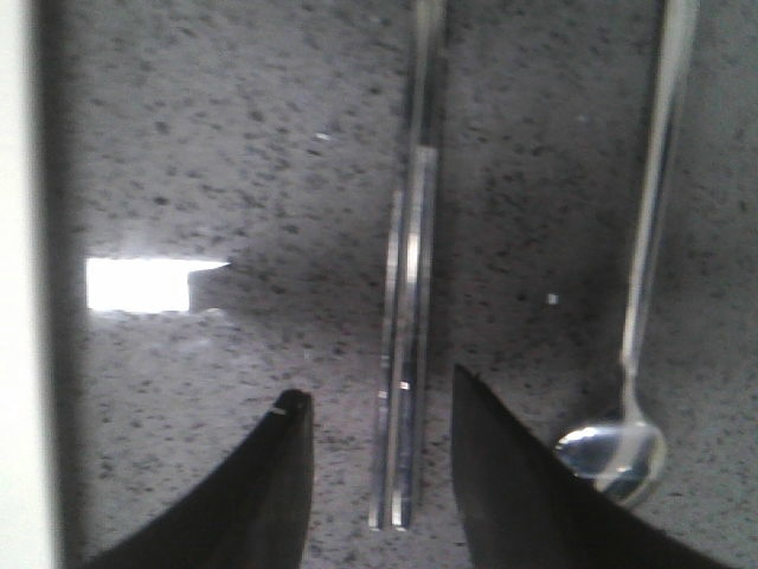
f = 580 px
Q1. Gripper frame: the spoon's up/down offset from the tool axis?
A1. Jog 44 mm down.

Q2. By how much, and which way, is the spoon off to the side of the gripper?
A2. Roughly 71 mm right.

Q3. Still short of the spoon after the jaws advance 20 mm straight ahead? (Y/N)
A3. Y.

